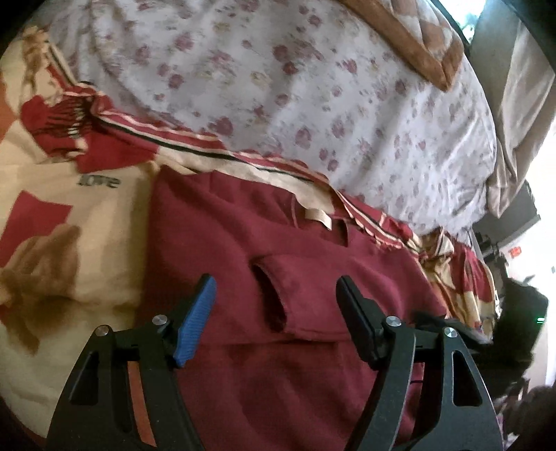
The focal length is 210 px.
Find the depth of pixel x=152, y=100. Answer: 20.5cm.
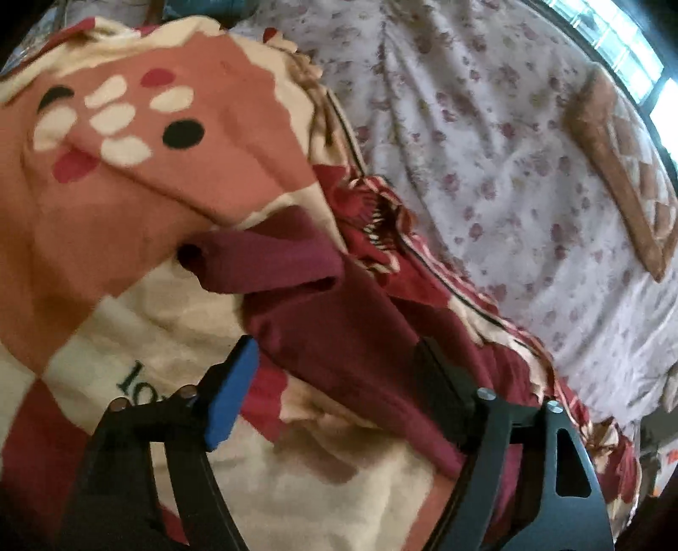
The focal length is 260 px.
Find the depth of pixel x=402, y=341. Answer: 18.5cm.
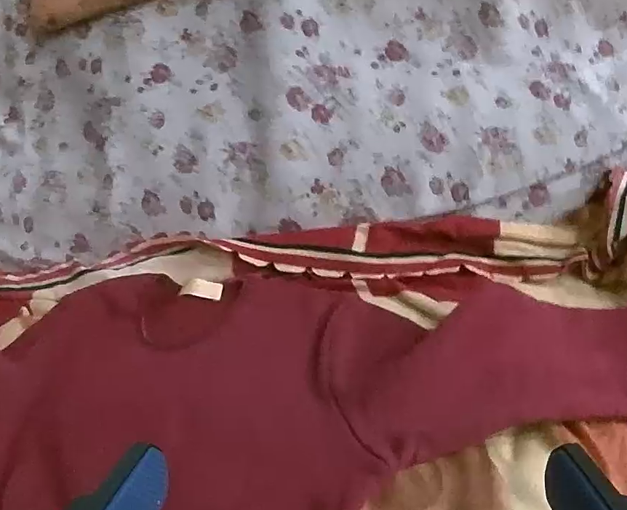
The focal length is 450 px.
Find the depth of pixel x=620, y=316. Answer: 31.8cm.
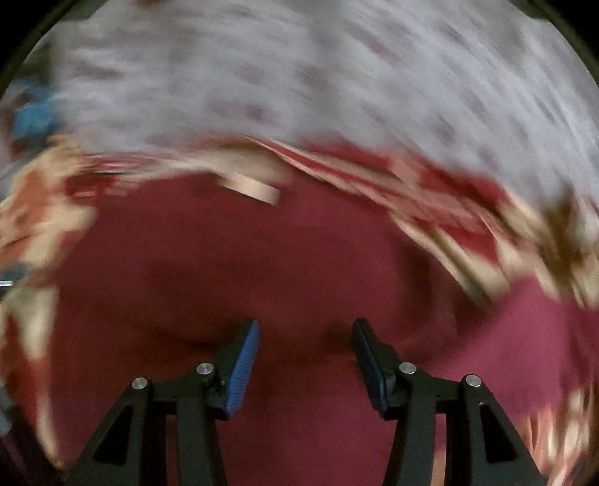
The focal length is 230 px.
Find the depth of pixel x=468, y=243. Answer: 18.4cm.
